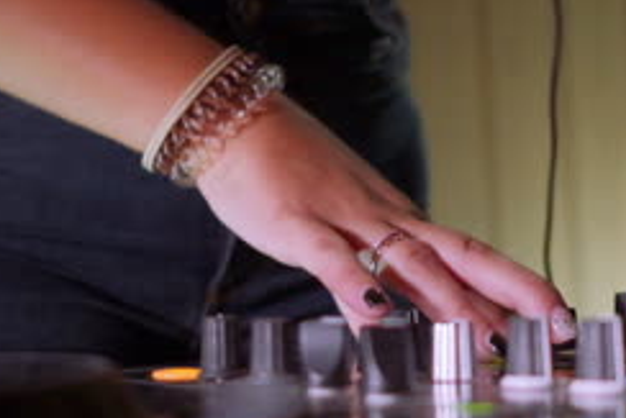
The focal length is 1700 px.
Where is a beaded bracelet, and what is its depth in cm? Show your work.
Pixel: (211, 114)
Opposite edges: (157, 173), (262, 62)
Size in the image = sqrt((262 - 157)**2 + (173 - 62)**2) = 153 px
Real size ~ 6.3 cm
Depth = focal length * real size / size in the image = 1700 * 6.3 / 153 = 70.0 cm
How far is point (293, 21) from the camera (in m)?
0.852
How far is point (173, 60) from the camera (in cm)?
69.6
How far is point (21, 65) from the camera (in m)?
0.690
